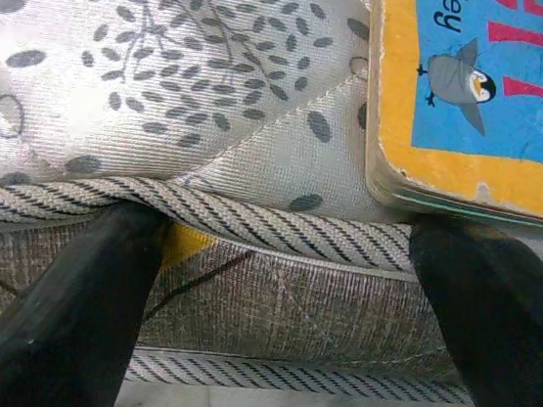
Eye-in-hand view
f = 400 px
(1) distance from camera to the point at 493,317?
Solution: The point at 493,317 appears at a camera distance of 7.0 cm.
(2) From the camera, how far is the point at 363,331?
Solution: From the viewpoint of this photo, the point at 363,331 is 10.3 cm away.
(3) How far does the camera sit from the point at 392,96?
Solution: Along the camera's viewing axis, the point at 392,96 is 8.9 cm out.
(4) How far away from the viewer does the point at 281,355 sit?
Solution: From the viewpoint of this photo, the point at 281,355 is 10.9 cm away.
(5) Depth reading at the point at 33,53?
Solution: The point at 33,53 is at a depth of 9.2 cm.
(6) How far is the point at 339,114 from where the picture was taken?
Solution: Looking through the camera, the point at 339,114 is about 9.8 cm away.
